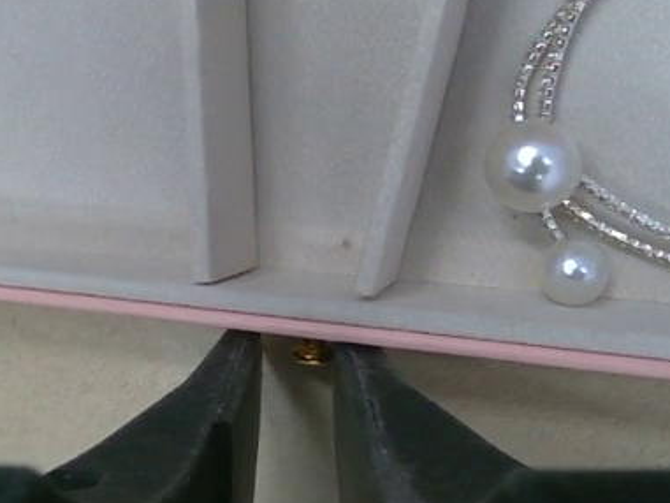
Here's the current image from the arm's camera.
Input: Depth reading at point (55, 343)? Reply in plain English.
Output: Depth: 16.7 centimeters.
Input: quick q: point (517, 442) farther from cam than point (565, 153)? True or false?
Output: true
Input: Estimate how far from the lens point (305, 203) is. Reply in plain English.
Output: Its depth is about 15.3 centimeters.
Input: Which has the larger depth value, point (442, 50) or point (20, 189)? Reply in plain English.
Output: That would be point (20, 189).
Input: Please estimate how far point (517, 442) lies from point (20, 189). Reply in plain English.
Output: 11.5 centimeters
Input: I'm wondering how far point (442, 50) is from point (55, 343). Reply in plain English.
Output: roughly 10.4 centimeters
